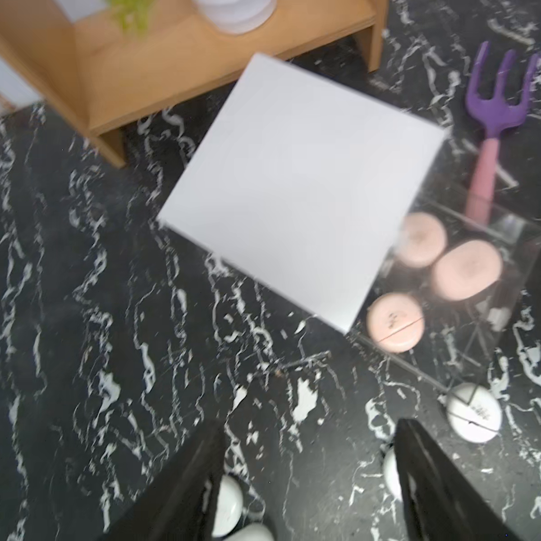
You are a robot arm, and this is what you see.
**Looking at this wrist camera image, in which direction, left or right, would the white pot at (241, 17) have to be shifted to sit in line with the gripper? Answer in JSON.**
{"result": "right"}

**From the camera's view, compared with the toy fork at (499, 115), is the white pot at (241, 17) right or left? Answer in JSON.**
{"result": "left"}

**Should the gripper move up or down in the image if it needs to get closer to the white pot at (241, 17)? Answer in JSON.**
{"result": "up"}

